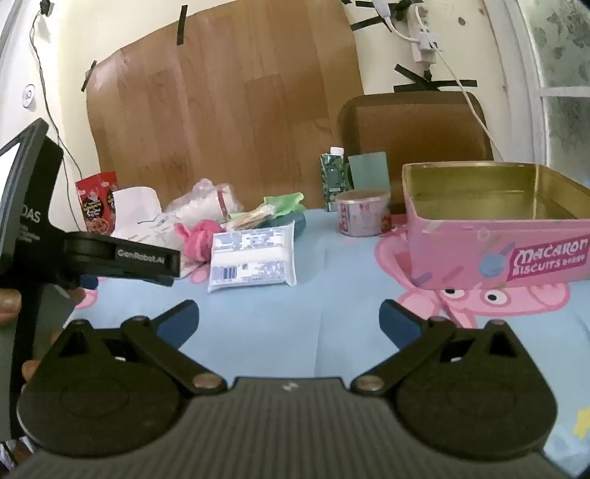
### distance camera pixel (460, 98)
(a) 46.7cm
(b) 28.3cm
a

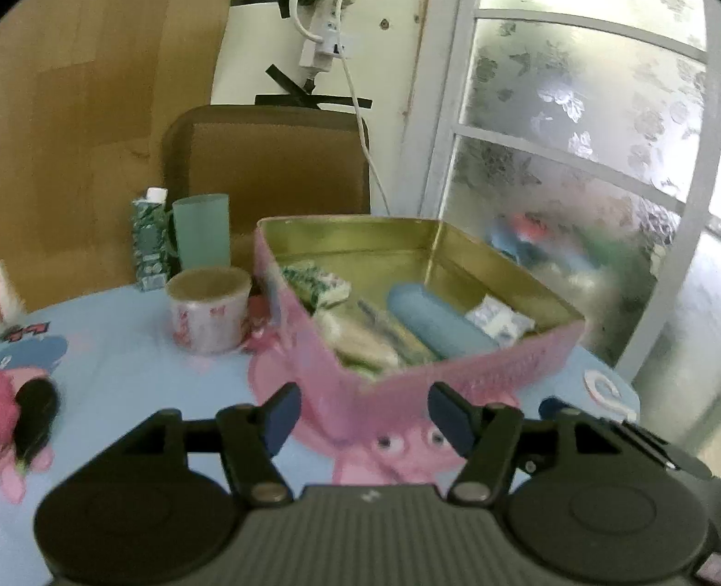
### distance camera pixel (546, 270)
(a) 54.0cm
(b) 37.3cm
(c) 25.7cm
a

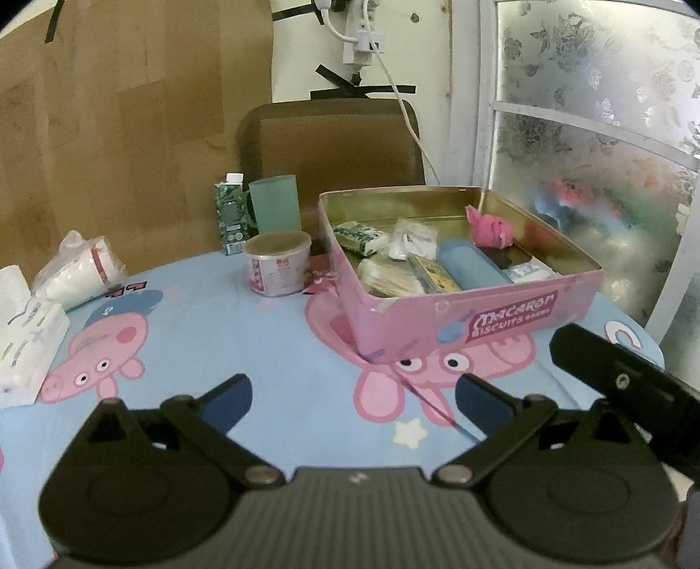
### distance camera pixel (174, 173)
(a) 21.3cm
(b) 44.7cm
b

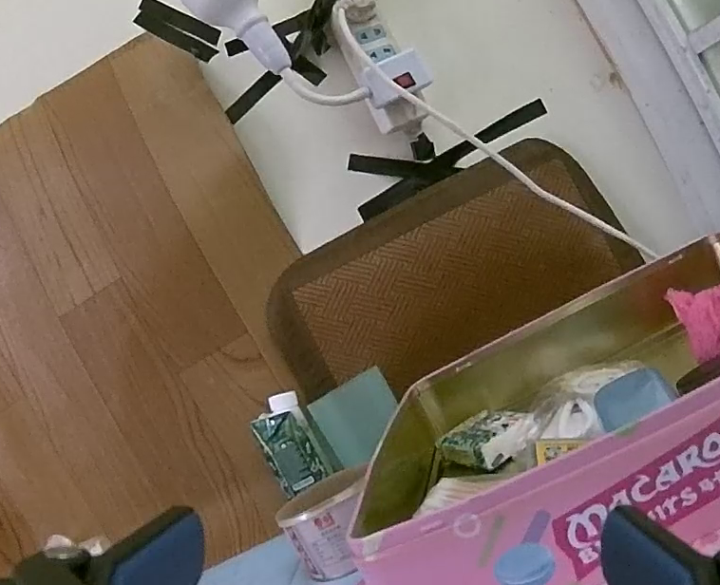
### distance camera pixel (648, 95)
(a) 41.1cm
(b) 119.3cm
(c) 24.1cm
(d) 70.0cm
d

